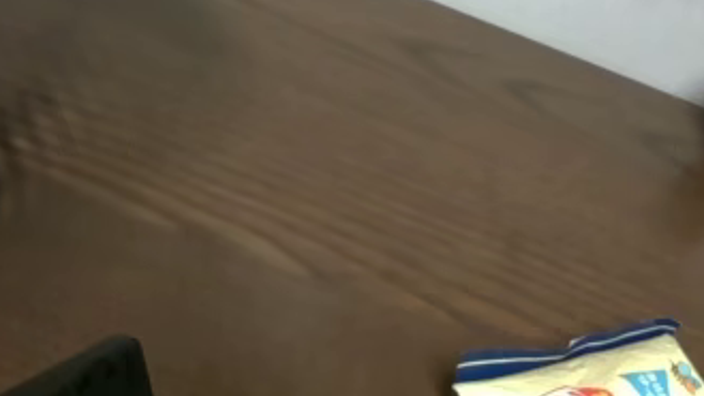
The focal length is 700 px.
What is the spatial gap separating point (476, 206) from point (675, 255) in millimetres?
133

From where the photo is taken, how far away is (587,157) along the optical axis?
467 millimetres

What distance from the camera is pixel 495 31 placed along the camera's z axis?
0.579 meters

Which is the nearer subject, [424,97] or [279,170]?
[279,170]

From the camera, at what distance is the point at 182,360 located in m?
0.283

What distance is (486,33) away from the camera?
56.9cm

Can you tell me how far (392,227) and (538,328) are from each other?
89 millimetres

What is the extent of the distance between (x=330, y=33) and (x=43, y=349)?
0.296 meters

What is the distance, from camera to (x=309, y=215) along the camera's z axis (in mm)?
358

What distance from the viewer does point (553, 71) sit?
55.3cm

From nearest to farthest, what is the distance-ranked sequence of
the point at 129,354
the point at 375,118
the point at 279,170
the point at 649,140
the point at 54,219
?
the point at 129,354, the point at 54,219, the point at 279,170, the point at 375,118, the point at 649,140

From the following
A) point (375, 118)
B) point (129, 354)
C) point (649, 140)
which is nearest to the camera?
point (129, 354)

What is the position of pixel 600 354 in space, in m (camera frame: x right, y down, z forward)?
(0.106, 0.067, 0.290)

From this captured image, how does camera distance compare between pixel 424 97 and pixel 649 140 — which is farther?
pixel 649 140

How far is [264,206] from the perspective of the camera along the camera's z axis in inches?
13.92

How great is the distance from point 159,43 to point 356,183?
15.1 cm

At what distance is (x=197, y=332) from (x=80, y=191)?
0.090 meters

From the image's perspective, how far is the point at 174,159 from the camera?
362 mm

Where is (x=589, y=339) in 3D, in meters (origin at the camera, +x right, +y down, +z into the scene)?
(0.113, 0.068, 0.325)

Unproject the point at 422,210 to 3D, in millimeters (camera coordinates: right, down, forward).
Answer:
(40, 7, 382)

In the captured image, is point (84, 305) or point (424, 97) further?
point (424, 97)

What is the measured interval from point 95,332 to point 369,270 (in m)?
0.118

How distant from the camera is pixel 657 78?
583 millimetres
